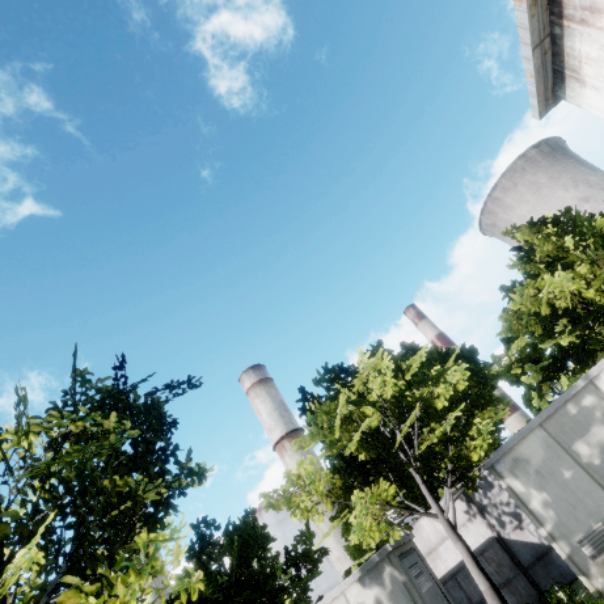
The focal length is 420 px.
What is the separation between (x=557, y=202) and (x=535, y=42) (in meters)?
77.3

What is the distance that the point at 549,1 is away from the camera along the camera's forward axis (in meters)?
10.00

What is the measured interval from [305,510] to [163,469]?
4.06m

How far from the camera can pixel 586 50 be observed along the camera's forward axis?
10.4 metres

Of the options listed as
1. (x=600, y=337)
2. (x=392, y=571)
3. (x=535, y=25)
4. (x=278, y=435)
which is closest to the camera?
(x=535, y=25)

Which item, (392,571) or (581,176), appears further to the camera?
(581,176)

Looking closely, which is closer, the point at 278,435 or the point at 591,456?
the point at 591,456

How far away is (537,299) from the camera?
16.7 metres

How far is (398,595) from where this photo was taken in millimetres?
12053

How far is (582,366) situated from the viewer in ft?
54.9

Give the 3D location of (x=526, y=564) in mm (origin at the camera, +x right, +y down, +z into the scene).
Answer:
(7038, 8092, 13855)

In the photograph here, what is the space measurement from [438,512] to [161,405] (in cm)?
770

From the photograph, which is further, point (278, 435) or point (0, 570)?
point (278, 435)

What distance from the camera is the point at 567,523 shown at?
34.7ft

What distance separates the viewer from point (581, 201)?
72928 millimetres

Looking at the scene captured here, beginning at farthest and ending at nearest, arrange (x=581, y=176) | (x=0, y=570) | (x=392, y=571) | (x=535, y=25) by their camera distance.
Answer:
(x=581, y=176), (x=392, y=571), (x=535, y=25), (x=0, y=570)

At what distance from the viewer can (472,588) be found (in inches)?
568

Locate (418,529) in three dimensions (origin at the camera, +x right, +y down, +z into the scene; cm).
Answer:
(416, 796, 1566)

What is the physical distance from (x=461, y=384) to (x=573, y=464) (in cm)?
313

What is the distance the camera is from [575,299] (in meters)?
15.1

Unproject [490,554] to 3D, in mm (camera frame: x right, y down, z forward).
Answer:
(6159, 8107, 14389)

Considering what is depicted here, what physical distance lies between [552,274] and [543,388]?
675 cm

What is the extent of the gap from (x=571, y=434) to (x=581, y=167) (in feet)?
280
